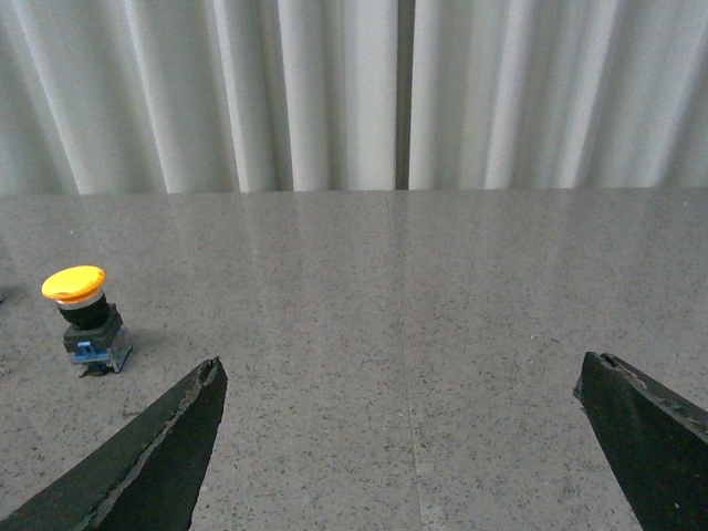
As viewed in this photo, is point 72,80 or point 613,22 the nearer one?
point 613,22

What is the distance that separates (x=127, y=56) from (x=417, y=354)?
1.885ft

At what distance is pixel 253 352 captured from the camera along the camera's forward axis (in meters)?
0.352

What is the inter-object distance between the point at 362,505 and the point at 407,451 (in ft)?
0.143

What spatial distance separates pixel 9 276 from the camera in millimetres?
461

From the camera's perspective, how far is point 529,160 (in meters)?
0.653

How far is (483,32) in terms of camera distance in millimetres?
569

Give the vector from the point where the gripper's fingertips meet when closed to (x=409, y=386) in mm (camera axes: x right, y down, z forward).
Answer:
(32, 61, 216)

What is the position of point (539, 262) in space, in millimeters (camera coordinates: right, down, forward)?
(196, -9, 465)

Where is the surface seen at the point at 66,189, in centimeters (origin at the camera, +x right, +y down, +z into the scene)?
(-46.8, -13.2, 71.0)

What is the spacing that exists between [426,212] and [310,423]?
0.368 meters

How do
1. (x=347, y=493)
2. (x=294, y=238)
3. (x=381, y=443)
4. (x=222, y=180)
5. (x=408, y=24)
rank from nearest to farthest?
1. (x=347, y=493)
2. (x=381, y=443)
3. (x=294, y=238)
4. (x=408, y=24)
5. (x=222, y=180)

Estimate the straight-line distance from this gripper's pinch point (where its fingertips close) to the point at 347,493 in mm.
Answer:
181

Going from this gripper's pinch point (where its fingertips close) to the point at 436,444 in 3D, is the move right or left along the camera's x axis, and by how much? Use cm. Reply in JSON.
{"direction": "right", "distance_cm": 4.3}

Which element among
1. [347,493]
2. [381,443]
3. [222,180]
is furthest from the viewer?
[222,180]

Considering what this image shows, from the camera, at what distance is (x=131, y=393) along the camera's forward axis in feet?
1.036

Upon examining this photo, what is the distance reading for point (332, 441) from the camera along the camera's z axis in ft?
0.909

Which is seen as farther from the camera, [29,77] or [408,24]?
[29,77]

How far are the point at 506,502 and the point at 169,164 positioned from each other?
62.4 cm

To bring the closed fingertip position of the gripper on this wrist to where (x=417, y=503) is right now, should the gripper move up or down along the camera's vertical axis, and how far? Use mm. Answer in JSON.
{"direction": "down", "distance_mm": 106}

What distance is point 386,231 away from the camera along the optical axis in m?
0.538

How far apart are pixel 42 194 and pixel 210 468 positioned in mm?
657

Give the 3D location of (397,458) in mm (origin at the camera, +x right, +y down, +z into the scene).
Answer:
(26, 114, 266)

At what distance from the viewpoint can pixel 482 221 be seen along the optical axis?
1.836 ft

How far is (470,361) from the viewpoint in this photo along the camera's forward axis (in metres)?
0.338

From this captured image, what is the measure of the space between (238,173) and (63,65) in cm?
26.7

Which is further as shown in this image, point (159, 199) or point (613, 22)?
point (159, 199)
